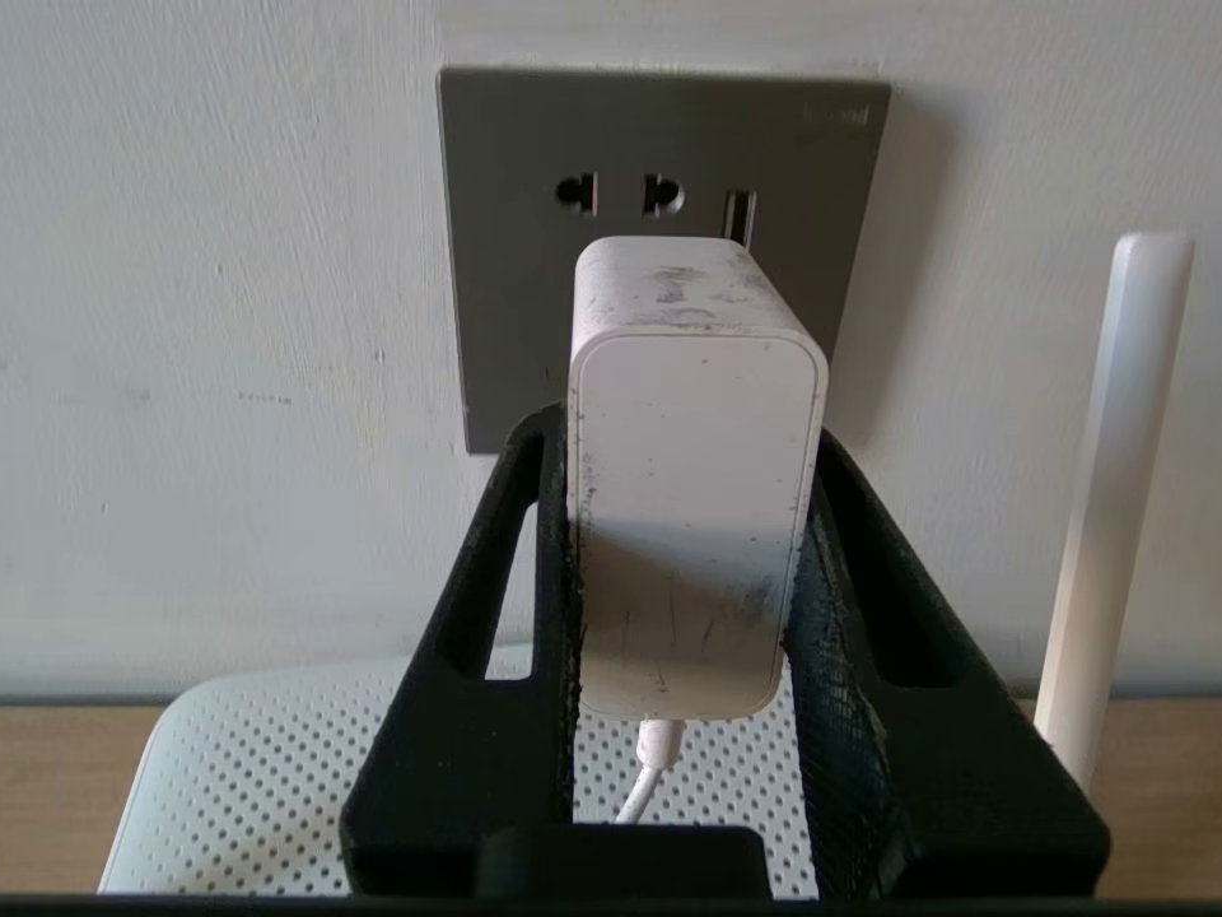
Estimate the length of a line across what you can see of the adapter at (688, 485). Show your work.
Physical size ≈ 2.9 cm
Endpoints: (568, 477), (809, 493)
Size in the image = sqrt((809 - 568)^2 + (493 - 477)^2) = 242 px
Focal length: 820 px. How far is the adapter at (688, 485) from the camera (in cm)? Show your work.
Distance = focal length * physical size / size in the image = 820 * 2.9 / 242 = 9.8 cm
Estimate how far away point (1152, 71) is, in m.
0.176
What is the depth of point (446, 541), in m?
0.235
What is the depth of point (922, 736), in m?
0.072
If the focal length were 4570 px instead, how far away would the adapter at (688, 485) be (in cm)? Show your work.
Distance = focal length * physical size / size in the image = 4570 * 2.9 / 242 = 54.8 cm
